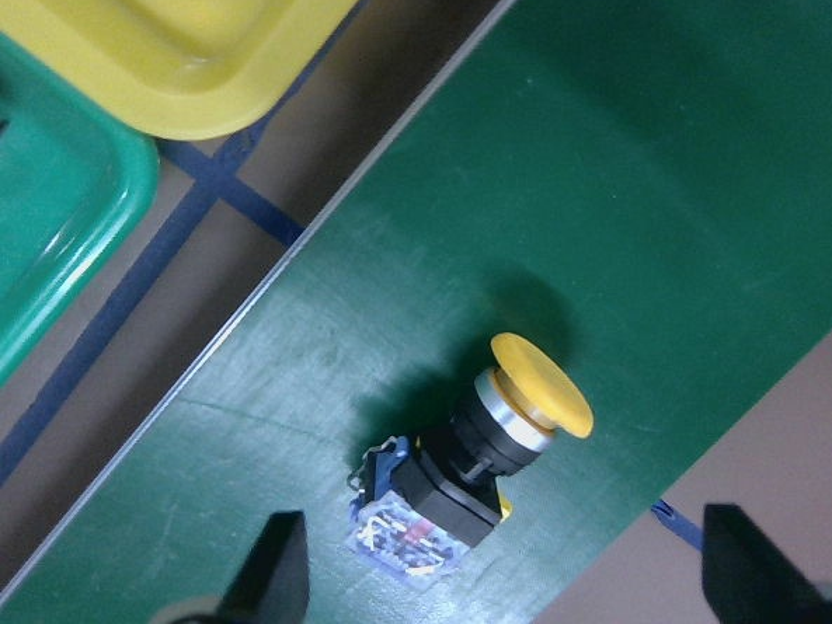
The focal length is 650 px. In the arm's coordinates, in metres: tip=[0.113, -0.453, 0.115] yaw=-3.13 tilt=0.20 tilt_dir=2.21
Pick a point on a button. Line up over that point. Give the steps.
Button: at (470, 455)
Going straight down, the gripper lands at: (478, 453)
Gap right in the picture ≈ -0.002 m
Gap up in the picture ≈ -0.001 m
Picture right, in the arm's axes = (cos(yaw), sin(yaw)) = (cos(-3.13), sin(-3.13)) = (-1.000, -0.012)
Picture up, in the arm's axes = (-sin(yaw), cos(yaw)) = (0.012, -1.000)
Move = gap right * picture right + gap up * picture up = -0.002 * (-1.000, -0.012) + (-0.001) * (0.012, -1.000) = (0.002, 0.001) m
Target = tip + move = (0.113, -0.453) + (0.002, 0.001) = (0.115, -0.452) m
Length of the move = sqrt(0.002^2 + 0.001^2) = 0.002 m
Lined up before the move (within 0.02 m)? 0.002 < 0.02, so yes
